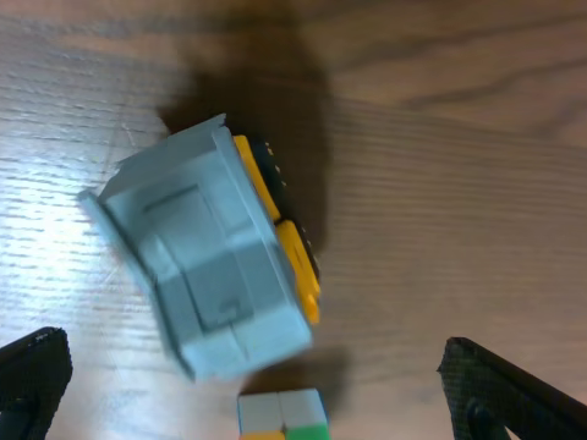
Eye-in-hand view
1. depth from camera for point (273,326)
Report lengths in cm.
Approximately 12.2 cm.
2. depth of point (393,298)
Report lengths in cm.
Depth: 22.8 cm.
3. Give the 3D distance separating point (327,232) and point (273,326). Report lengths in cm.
That's roughly 8.7 cm.
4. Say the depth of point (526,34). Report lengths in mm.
Its depth is about 179 mm.
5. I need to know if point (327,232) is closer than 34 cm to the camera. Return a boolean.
true
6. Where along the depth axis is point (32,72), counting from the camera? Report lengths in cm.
14.4 cm or so.
